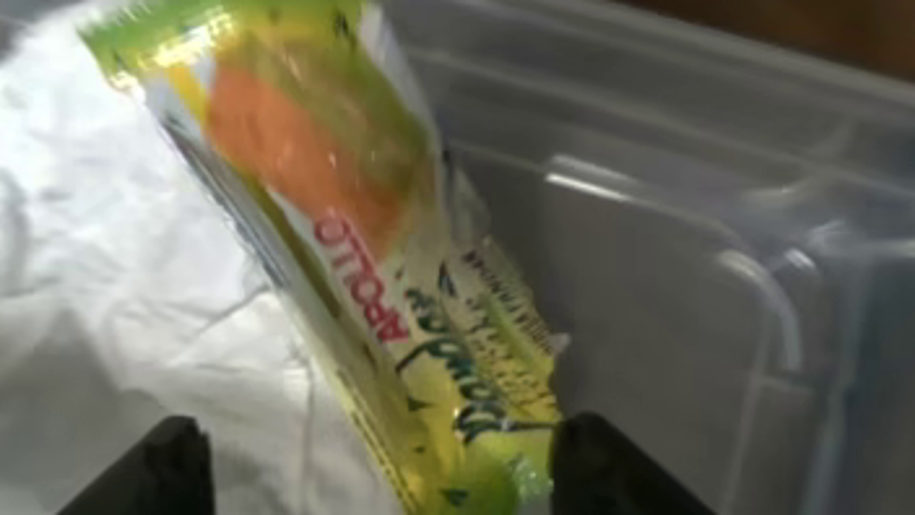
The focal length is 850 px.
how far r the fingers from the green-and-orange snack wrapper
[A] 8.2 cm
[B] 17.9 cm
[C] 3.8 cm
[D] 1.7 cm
[A]
